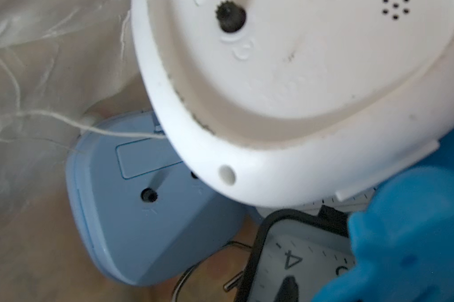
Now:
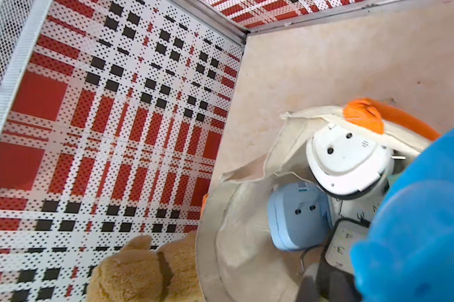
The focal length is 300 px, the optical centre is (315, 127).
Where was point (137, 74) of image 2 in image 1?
out of view
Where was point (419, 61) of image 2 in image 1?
out of view
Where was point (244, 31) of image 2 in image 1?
out of view
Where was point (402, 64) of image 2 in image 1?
out of view
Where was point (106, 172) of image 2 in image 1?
out of view
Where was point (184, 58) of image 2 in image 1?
out of view
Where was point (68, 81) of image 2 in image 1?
out of view
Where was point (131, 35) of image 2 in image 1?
out of view
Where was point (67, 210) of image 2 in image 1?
out of view
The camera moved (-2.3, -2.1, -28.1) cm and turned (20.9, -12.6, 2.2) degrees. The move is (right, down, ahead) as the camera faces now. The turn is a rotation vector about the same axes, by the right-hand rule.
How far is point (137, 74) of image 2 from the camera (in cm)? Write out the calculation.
In image 1: out of view, so can't triangulate
Depth by eye ≈ 64.4 cm
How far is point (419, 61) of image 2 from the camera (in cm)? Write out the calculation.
In image 1: out of view, so can't triangulate
Depth by eye ≈ 48.8 cm
